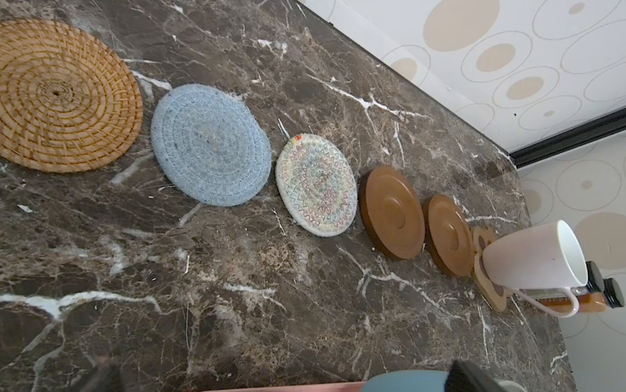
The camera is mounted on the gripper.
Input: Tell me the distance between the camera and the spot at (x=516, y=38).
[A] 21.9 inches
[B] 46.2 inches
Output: A
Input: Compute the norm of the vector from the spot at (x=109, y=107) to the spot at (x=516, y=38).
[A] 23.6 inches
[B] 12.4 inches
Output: A
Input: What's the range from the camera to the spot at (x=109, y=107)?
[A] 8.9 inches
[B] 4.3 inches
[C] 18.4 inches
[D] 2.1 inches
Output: A
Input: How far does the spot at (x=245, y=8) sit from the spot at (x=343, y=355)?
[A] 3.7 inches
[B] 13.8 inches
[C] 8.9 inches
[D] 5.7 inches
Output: B
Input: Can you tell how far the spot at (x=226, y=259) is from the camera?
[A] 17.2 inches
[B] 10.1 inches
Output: B
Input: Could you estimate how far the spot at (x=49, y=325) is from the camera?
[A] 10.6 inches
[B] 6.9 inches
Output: B
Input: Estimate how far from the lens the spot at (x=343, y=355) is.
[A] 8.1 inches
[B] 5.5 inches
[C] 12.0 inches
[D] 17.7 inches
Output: C
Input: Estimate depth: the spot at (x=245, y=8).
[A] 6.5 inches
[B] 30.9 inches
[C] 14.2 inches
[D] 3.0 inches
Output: C
